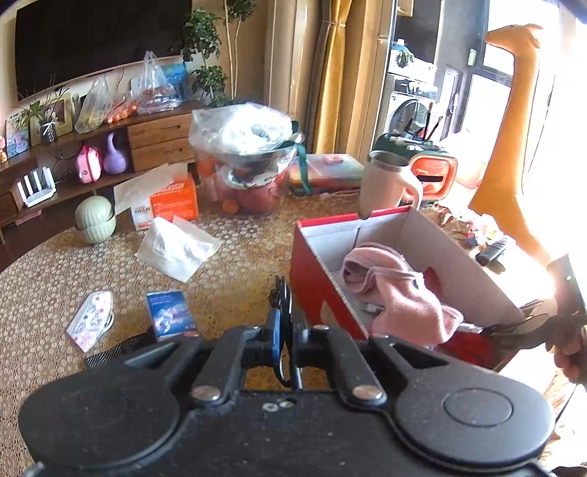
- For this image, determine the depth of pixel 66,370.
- 24.0 cm
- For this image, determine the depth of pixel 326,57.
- 126.1 cm
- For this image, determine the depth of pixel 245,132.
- 39.9 cm
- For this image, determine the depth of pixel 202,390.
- 5.9 cm
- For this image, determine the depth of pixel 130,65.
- 112.0 cm
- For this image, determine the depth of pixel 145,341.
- 28.7 cm
